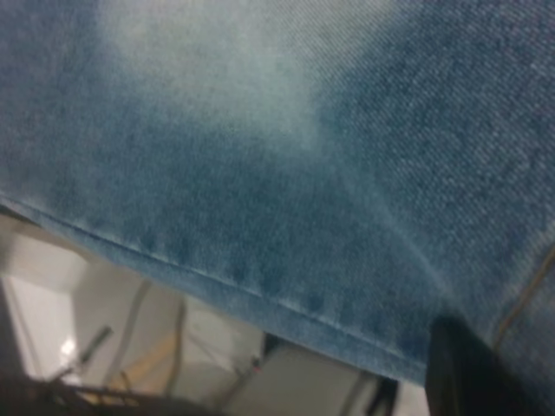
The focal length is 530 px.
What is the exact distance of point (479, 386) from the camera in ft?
0.30

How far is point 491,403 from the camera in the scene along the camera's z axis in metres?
0.09

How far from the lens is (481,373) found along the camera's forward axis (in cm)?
9.7

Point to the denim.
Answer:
(287, 172)

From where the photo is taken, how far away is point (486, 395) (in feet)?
0.29
